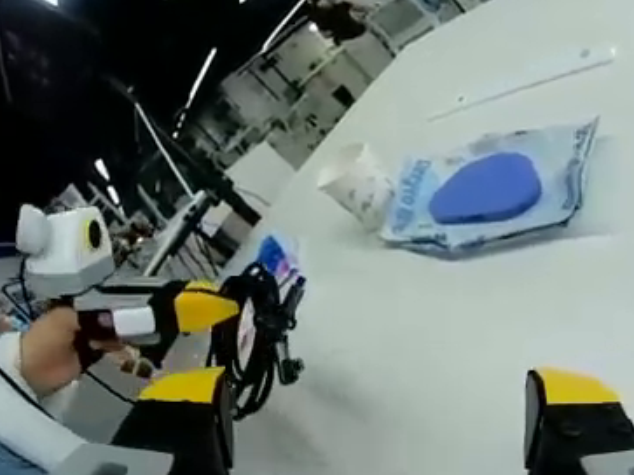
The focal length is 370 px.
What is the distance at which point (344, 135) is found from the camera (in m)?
0.827

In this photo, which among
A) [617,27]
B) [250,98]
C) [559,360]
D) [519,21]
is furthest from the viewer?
[250,98]

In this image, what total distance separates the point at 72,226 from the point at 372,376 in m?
0.261

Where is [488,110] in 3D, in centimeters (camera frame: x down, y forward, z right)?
(-15.3, 39.2, 20.5)

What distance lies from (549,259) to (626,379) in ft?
0.337

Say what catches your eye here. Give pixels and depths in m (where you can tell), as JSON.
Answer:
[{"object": "cup", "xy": [357, 182], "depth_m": 0.371}, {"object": "packet", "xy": [491, 189], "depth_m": 0.279}, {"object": "cable", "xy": [261, 346]}, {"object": "strip", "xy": [523, 82], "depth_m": 0.370}]

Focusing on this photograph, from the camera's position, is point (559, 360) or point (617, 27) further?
point (617, 27)

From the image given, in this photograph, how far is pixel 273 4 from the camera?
478.5cm

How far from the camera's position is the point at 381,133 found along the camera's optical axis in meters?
0.634

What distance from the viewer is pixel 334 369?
1.002 ft

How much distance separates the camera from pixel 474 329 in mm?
221

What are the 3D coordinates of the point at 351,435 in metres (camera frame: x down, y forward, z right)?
(0.143, 0.238, 0.021)

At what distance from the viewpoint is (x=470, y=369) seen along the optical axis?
20.2cm

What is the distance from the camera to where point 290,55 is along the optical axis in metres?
5.004

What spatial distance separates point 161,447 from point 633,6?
585 mm

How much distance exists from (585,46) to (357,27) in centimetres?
352.4

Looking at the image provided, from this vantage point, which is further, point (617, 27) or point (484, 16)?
point (484, 16)

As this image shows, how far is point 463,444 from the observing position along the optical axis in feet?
0.560
